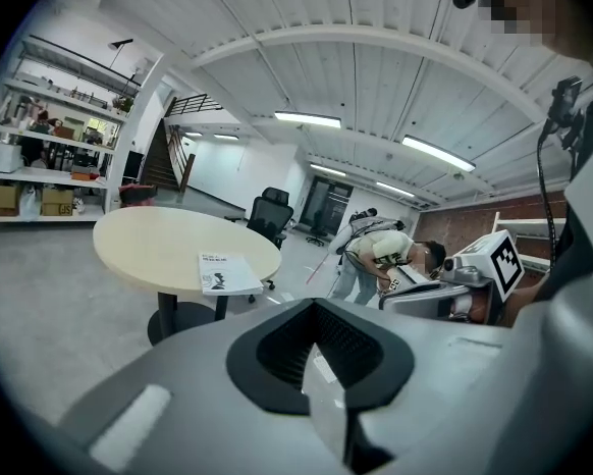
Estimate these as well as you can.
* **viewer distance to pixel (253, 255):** 76.5 cm
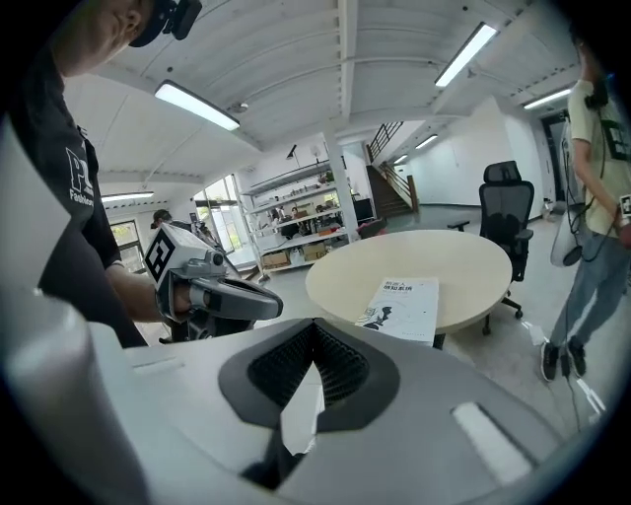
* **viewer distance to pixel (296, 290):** 226.9 cm
